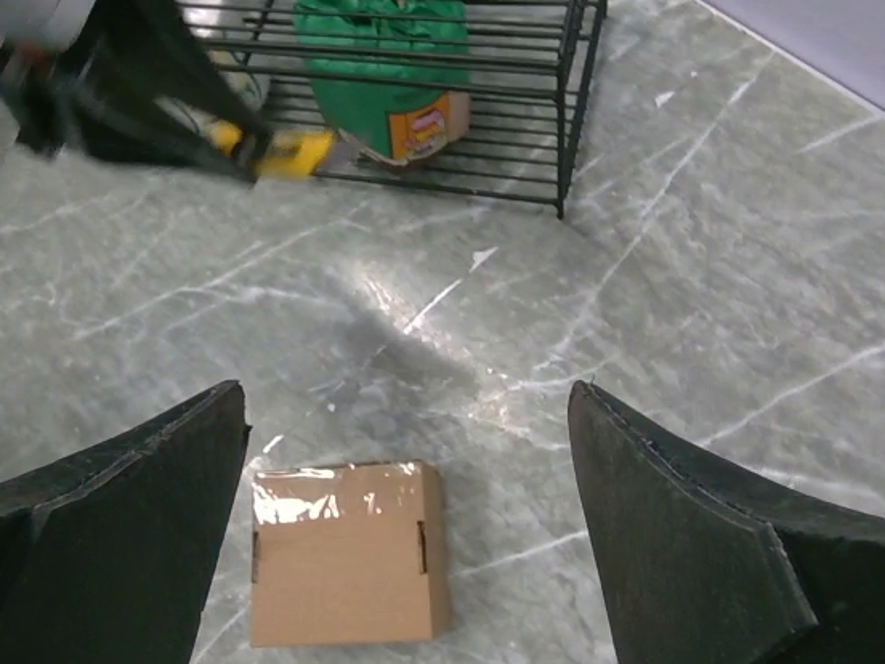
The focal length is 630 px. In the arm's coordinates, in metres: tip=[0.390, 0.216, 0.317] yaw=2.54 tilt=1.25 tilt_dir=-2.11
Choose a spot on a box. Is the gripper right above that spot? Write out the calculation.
Box: at (348, 542)
Going straight down, the gripper lands at: (506, 503)
Error right in the picture ≈ -0.091 m
Error up in the picture ≈ -0.027 m
Picture right, in the arm's axes = (cos(yaw), sin(yaw)) = (cos(2.54), sin(2.54)) = (-0.824, 0.566)
Picture up, in the arm's axes = (-sin(yaw), cos(yaw)) = (-0.566, -0.824)
Move = error right × picture right + error up × picture up = -0.091 × (-0.824, 0.566) + (-0.027) × (-0.566, -0.824) = (0.090, -0.029) m
New position = tip + move = (0.390, 0.216) + (0.090, -0.029) = (0.480, 0.187) m
Distance to move = √(0.090² + (-0.029)²) = 0.095 m
Lined up (within 0.02 m)? 0.095 ≥ 0.02, so no
